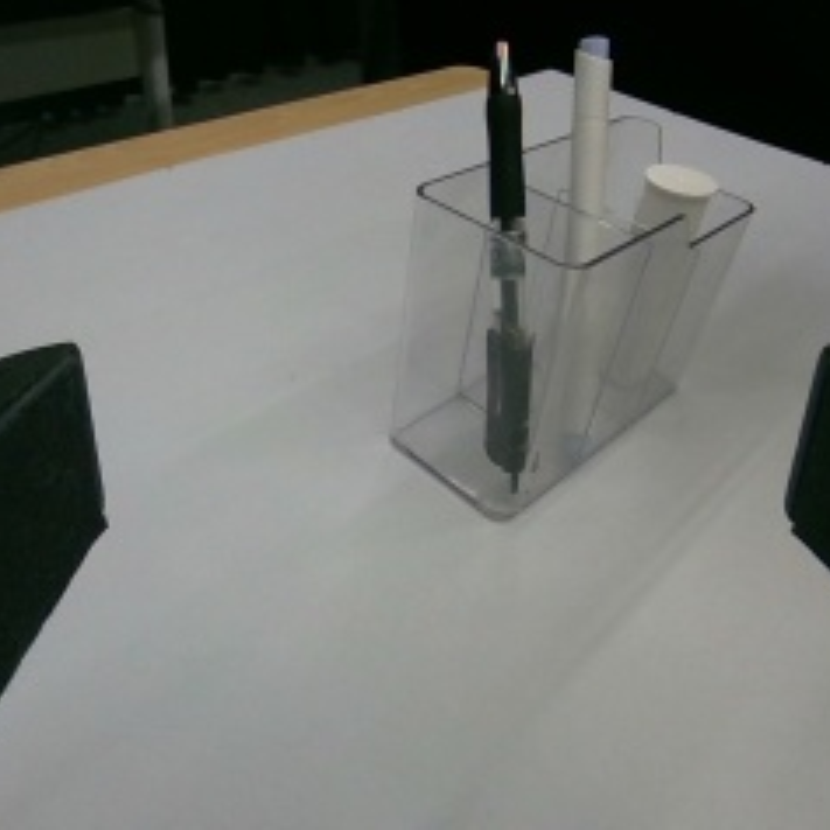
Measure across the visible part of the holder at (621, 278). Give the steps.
Real size: about 16.0 cm
Edge pixels: (410, 453), (659, 150)
Size in pixels = sqrt((659 - 410)^2 + (453 - 150)^2) = 392 px
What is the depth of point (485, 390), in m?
0.243
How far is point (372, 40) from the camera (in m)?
1.594
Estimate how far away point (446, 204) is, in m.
0.243
